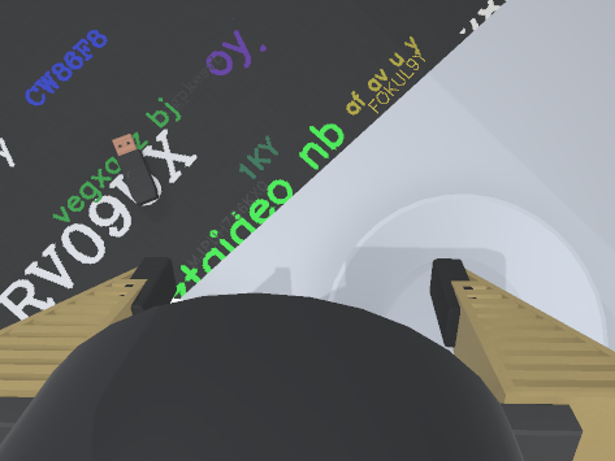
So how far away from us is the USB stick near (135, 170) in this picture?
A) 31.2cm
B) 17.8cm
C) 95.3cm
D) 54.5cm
A) 31.2cm
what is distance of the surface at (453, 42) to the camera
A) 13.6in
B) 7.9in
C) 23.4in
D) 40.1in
A) 13.6in
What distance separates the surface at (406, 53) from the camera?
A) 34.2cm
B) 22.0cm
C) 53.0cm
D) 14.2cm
A) 34.2cm
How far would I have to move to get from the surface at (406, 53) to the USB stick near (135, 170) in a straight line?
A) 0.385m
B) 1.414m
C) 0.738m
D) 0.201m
D) 0.201m
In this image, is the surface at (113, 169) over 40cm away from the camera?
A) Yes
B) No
B) No
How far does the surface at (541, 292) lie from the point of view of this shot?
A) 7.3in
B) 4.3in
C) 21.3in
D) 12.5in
D) 12.5in
